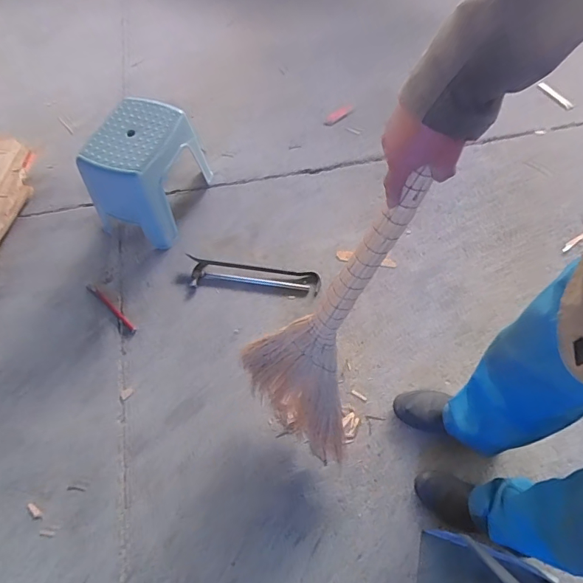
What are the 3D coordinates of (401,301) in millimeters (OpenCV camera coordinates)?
(332, 30, 1287)

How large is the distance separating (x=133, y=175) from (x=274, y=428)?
2.504 feet

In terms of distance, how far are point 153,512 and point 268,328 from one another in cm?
55.3

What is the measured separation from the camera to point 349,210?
1423mm

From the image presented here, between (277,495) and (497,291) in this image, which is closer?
(277,495)

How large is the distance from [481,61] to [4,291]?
54.69 inches

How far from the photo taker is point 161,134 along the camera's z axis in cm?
117.2

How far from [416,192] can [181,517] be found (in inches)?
36.79

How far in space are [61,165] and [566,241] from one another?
5.632 ft

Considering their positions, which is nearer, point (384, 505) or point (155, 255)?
point (384, 505)

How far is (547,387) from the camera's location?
2.126 ft

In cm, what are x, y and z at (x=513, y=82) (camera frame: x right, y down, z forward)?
(21.4, -20.2, 41.3)

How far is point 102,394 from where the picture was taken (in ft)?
3.87

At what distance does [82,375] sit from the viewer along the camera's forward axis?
1.20m

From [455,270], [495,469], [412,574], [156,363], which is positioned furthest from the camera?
[455,270]

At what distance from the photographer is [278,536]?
100.8cm

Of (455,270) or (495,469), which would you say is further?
(455,270)

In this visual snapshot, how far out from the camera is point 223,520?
3.376 ft

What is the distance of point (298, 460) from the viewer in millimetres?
1080

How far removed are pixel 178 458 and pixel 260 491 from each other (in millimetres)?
223

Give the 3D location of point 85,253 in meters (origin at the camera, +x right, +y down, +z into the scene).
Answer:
(-0.657, -0.121, 1.362)

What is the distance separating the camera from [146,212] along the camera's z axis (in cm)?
126.2

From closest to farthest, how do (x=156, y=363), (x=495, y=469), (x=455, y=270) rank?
(x=495, y=469)
(x=156, y=363)
(x=455, y=270)
